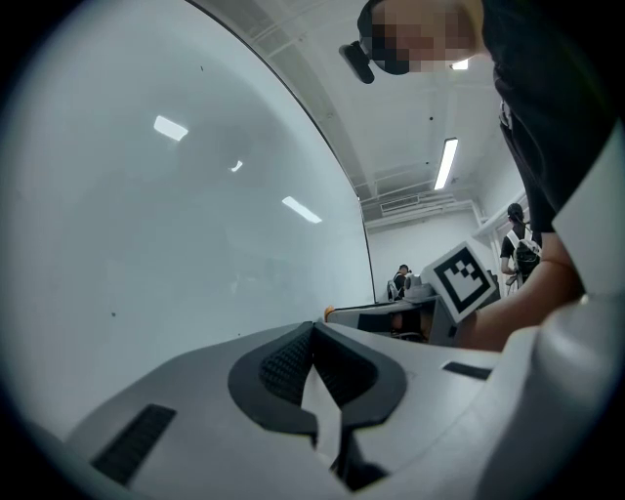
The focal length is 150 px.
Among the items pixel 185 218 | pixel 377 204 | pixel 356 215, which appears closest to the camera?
pixel 185 218

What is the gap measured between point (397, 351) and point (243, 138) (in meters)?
0.25

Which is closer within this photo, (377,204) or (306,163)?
(306,163)

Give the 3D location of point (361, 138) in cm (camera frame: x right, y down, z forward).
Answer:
(78.6, -177.3, 194.2)

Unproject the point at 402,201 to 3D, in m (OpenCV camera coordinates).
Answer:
(2.056, -1.097, 2.952)

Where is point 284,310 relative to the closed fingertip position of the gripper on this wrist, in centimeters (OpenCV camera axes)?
(-4.1, 1.9, 5.9)

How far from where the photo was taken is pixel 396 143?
1957mm

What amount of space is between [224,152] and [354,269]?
44.6 centimetres

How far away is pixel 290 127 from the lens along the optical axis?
0.26 m

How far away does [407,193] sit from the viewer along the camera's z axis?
3.00 meters

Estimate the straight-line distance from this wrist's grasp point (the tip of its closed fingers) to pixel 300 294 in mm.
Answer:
96

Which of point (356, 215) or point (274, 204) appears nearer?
point (274, 204)

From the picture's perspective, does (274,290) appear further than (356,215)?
No

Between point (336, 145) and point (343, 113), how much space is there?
572 millimetres

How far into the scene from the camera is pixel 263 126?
0.595 feet

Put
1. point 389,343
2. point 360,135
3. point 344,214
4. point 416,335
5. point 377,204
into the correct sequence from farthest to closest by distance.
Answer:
point 377,204 → point 360,135 → point 344,214 → point 416,335 → point 389,343

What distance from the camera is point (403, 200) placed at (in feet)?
9.60

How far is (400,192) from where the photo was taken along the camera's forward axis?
9.898 feet

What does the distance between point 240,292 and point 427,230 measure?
4.07 m

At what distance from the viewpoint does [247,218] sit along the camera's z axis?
5.67 inches

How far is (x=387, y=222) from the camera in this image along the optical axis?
331.8 centimetres

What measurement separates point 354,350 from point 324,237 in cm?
25.3

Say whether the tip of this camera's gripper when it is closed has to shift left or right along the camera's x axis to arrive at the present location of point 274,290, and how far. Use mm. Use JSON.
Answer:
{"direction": "left", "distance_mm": 50}

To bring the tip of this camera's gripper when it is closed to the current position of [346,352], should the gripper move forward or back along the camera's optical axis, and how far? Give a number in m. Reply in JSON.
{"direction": "back", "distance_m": 0.040}

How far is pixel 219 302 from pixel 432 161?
363.6cm

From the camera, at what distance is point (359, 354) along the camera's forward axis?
6.2cm

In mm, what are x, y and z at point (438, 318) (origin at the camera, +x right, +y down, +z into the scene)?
(122, 66, 108)
